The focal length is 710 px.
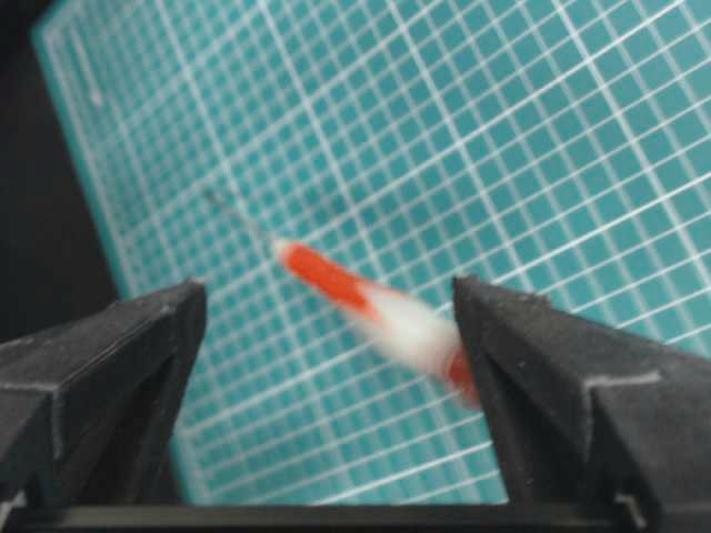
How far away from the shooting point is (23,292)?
401 millimetres

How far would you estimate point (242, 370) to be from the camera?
31.3 centimetres

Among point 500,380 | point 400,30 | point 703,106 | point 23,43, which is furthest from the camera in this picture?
point 23,43

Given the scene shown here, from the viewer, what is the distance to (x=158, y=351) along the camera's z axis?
119 millimetres

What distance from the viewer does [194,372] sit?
0.328 metres

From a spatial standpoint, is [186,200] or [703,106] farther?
[186,200]

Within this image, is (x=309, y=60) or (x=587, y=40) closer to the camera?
(x=587, y=40)

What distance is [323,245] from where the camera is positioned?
0.941 feet

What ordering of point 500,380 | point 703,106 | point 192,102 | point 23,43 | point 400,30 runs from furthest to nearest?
point 23,43 > point 192,102 > point 400,30 > point 703,106 > point 500,380

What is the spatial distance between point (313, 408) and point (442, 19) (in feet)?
0.524

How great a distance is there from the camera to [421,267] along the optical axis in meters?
0.262

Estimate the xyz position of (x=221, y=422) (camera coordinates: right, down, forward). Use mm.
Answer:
(-55, 73, 320)

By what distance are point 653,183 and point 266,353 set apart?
168 millimetres

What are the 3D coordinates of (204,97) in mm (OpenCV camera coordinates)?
(-63, -75, 323)

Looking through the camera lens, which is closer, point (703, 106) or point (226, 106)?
point (703, 106)

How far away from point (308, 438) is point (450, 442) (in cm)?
6.5

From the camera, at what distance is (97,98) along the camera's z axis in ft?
1.197

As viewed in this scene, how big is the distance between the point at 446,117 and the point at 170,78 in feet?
0.482

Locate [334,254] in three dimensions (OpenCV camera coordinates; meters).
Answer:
(-0.003, -0.003, 0.284)

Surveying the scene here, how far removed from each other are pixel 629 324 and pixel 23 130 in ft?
1.106

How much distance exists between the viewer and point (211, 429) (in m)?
0.324

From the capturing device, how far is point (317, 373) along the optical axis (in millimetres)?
290

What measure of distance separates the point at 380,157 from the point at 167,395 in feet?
0.525
